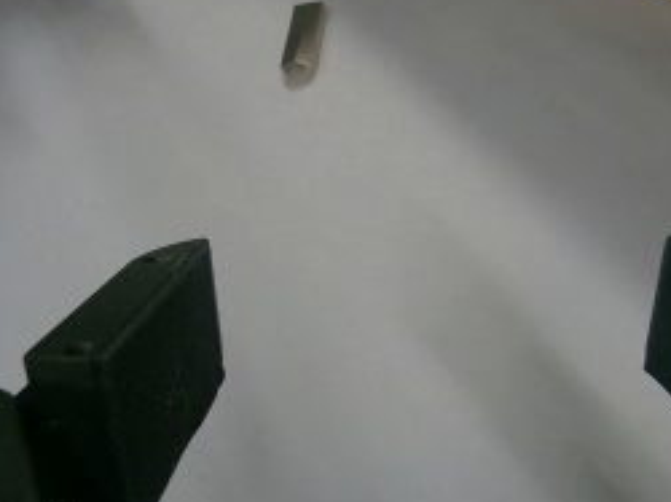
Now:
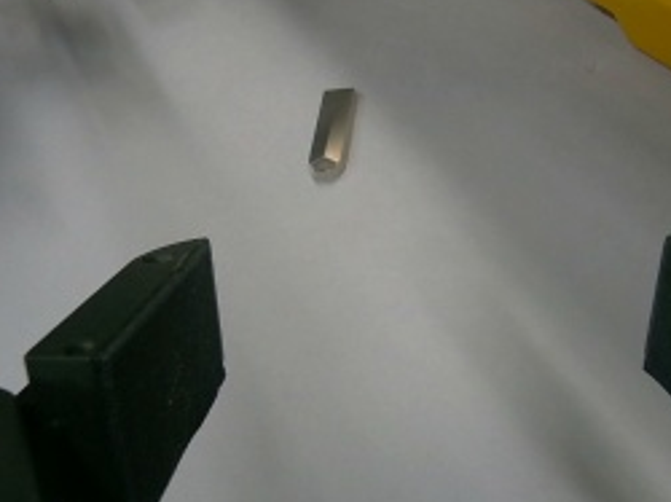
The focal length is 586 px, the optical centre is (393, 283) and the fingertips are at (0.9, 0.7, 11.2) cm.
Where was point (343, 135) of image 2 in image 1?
[313, 43]
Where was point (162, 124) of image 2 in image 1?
[138, 51]
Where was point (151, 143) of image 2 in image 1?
[128, 65]
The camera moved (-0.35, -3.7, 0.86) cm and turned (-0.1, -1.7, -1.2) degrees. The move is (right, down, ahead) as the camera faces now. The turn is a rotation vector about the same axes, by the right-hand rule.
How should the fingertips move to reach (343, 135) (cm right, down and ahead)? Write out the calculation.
Same point in image 1: (313, 43)
Lens distortion: small
Corrected for the turn = (313, 43) rotated by (0.1, 1.7, 1.2) degrees = (336, 41)
Disparity in y = 41 - 135 = -94 px
Pixels from centre = 41 - 283 = -242 px
Depth = (focal length * move down - pixels from centre * move ahead) / disparity = (586 * (-3.7) - (-242) * 0.86) / (-94) = (-2168.2 - (-208.12)) / (-94) = -1960.08 / (-94) = 20.9 cm
Right of the camera = (x - centre x) * depth / focal length = (343 - 393) * 20.9 / 586 = -1.8 cm
Down from the camera = (y - centre y) * depth / focal length = (135 - 283) * 20.9 / 586 = -5.3 cm
Offset = (right, down, depth) - fingertips = (-1.8, -5.3, 20.9) - (0.9, 0.7, 11.2) = (-2.7, -6.0, 9.7) cm
Would the fingertips close on that exact spot? no
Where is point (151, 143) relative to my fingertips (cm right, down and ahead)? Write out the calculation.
Same point in image 1: (128, 65)
Lens distortion: small
Corrected for the turn = (128, 65) rotated by (0.1, 1.7, 1.2) degrees = (153, 61)
Disparity in y = 61 - 143 = -82 px
Pixels from centre = 61 - 283 = -222 px
Depth = (focal length * move down - pixels from centre * move ahead) / disparity = (586 * (-3.7) - (-222) * 0.86) / (-82) = (-2168.2 - (-190.92)) / (-82) = -1977.28 / (-82) = 24.1 cm
Right of the camera = (x - centre x) * depth / focal length = (151 - 393) * 24.1 / 586 = -10.0 cm
Down from the camera = (y - centre y) * depth / focal length = (143 - 283) * 24.1 / 586 = -5.8 cm
Offset = (right, down, depth) - fingertips = (-10.0, -5.8, 24.1) - (0.9, 0.7, 11.2) = (-10.9, -6.5, 12.9) cm
Would the fingertips close on that exact spot? no
